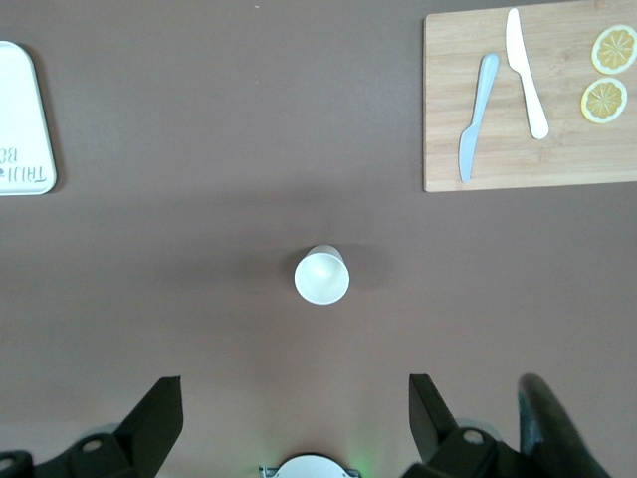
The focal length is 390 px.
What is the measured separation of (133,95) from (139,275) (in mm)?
284

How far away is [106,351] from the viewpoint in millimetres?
678

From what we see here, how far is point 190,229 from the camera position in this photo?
2.016ft

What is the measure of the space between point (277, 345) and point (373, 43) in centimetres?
49.3

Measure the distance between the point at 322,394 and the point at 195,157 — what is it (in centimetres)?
45.3

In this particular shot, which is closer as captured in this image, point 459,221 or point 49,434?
point 459,221

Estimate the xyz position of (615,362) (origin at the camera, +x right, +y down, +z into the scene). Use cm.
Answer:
(49.2, 20.4, 63.6)

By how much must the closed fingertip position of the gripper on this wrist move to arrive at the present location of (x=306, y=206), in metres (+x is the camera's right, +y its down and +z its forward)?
(-0.012, -0.112, 0.433)

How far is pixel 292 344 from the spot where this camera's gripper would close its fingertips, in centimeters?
50.9

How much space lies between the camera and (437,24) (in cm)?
51.9

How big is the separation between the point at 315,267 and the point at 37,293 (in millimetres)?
491

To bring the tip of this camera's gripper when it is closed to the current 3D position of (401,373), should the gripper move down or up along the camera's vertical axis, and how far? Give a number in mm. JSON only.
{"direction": "down", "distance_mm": 170}

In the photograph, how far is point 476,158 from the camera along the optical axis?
1.824 feet

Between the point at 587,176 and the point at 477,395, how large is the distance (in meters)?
0.40

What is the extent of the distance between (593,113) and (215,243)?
0.59m

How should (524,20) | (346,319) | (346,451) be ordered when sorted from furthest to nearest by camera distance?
(346,451), (346,319), (524,20)

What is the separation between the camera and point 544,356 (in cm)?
64.0

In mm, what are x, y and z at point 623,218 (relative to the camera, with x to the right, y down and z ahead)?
(457, -33, 576)

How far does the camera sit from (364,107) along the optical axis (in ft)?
1.82

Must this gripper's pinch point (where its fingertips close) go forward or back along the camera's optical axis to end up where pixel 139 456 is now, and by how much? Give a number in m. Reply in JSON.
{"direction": "back", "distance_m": 0.049}

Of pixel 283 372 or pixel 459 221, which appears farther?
pixel 283 372

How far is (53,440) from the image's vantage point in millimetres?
733

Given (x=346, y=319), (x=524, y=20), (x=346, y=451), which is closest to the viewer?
(x=524, y=20)

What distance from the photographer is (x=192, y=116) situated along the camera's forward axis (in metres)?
0.57

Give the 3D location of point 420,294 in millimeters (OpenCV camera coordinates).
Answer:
(161, 87, 623)

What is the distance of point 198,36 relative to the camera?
54.1cm

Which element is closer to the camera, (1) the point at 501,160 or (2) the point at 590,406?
(1) the point at 501,160
